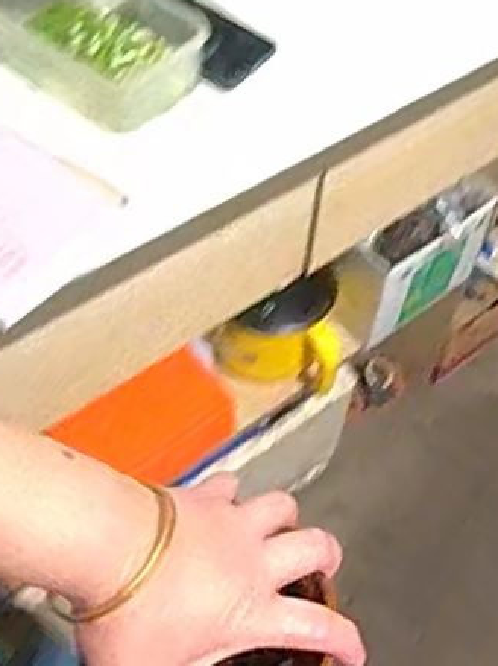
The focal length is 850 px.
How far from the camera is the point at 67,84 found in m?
0.747

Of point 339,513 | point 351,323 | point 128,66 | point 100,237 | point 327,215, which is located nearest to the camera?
point 100,237

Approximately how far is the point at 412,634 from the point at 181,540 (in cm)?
120.2

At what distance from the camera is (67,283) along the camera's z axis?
62.3 cm

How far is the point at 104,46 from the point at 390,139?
288 mm

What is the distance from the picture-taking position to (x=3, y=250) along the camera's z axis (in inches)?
24.82

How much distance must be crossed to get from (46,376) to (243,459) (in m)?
0.532

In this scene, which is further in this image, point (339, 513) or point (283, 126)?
point (339, 513)

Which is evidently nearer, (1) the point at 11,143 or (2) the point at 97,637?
(2) the point at 97,637

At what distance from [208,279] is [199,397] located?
0.503ft

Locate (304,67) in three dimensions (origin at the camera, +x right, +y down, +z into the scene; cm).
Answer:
(5.8, -28.2, 87.8)

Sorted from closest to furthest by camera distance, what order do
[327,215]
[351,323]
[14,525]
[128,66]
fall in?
[14,525], [128,66], [327,215], [351,323]

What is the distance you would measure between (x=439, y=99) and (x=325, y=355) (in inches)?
16.52

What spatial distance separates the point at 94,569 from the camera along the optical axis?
0.329 meters

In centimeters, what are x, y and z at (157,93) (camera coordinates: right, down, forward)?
(-8.0, -20.7, 72.4)

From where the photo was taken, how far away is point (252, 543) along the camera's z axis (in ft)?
1.281

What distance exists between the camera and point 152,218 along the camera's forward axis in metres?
0.676

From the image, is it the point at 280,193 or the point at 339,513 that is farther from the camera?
the point at 339,513

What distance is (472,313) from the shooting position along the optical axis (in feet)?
4.856

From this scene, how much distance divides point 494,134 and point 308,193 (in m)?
0.313

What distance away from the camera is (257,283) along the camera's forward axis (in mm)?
853

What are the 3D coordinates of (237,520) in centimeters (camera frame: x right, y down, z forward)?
(-0.5, 8.2, 39.7)

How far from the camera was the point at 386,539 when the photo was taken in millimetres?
1491
